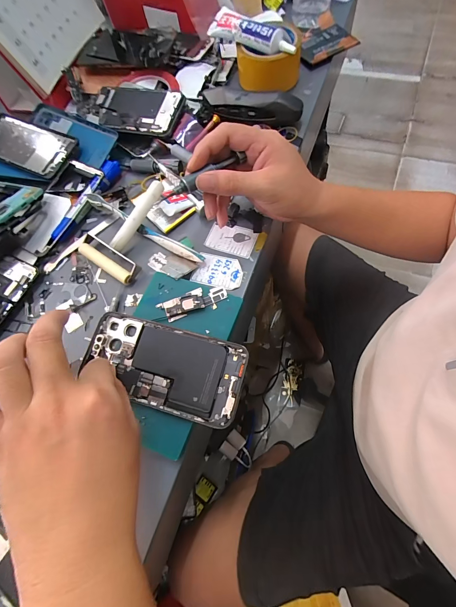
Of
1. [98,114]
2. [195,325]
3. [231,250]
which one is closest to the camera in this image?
[195,325]

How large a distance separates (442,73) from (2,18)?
6.094ft

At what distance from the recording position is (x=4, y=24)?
0.405 m

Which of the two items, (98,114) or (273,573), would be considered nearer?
(273,573)

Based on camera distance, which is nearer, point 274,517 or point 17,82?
point 274,517

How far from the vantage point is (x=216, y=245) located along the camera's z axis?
351mm

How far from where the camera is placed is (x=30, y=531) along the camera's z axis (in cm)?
16.7

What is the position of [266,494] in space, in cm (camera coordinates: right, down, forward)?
(6.2, 30.2, 44.2)

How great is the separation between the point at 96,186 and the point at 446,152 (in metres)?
1.493

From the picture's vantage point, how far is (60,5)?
1.506ft

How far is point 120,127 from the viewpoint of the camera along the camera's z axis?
16.10 inches

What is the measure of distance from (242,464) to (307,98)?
0.759 m

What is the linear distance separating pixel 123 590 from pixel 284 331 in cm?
89.5

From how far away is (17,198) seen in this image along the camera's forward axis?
1.232 ft

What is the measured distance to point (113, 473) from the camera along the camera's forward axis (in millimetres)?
183

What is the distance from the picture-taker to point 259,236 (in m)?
0.347

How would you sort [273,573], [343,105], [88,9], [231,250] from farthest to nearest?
[343,105] → [88,9] → [273,573] → [231,250]

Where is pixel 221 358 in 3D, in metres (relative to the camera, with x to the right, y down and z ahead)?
(-0.005, 0.052, 0.271)

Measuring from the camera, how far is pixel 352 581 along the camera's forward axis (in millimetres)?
387

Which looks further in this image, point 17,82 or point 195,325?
point 17,82

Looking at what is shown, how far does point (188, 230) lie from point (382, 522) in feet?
1.553

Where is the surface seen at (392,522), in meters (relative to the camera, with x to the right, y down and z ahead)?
(0.227, 0.301, 0.377)

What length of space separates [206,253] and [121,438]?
0.724 feet
